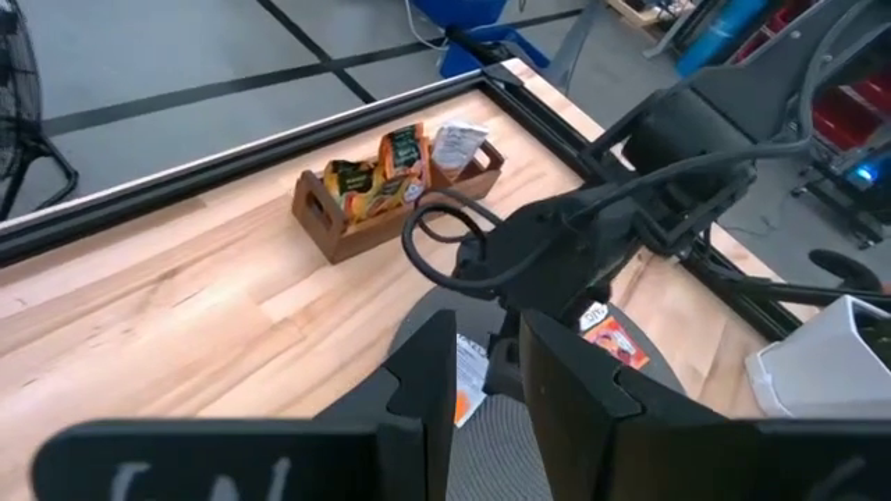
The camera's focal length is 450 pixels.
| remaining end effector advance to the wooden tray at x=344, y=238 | 311mm |
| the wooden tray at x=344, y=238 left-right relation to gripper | left |
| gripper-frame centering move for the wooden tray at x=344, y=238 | left by 111mm; down by 76mm |
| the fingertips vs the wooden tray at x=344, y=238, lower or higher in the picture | lower |
